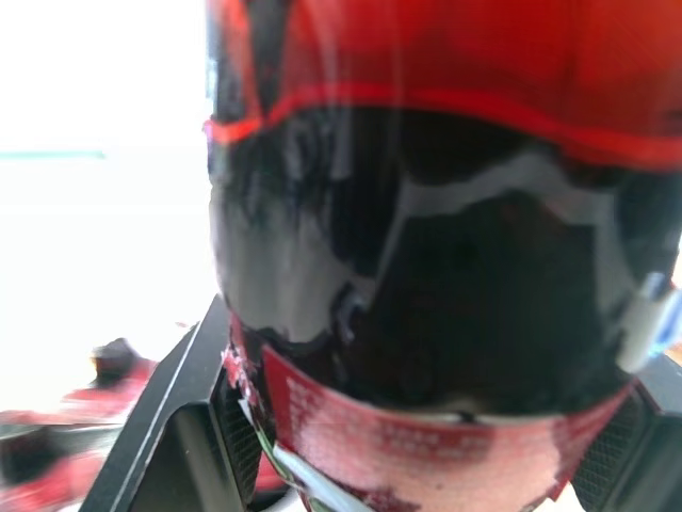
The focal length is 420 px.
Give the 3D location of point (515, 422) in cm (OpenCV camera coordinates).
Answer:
(2.7, 2.6, 6.4)

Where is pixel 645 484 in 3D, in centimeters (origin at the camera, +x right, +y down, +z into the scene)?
(4.6, 3.4, 6.2)

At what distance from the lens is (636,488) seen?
6.3 centimetres

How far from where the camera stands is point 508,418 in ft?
0.208

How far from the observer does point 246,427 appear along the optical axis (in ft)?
0.219

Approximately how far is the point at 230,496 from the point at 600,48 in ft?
0.265

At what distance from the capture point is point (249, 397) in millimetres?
62

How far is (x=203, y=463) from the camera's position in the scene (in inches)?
2.52

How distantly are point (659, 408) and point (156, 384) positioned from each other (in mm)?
73

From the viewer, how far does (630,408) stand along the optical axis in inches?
2.50

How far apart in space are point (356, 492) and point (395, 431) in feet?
0.036

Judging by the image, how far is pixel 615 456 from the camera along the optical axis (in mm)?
65

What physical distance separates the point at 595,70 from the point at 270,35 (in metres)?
0.041

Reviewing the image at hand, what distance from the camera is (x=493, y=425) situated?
6.4 cm

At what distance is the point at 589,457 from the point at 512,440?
0.049 ft

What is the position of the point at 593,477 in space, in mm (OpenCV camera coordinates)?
(41, 36, 67)

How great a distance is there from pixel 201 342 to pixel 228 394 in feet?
0.033

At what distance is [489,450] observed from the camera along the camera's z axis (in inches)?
2.57
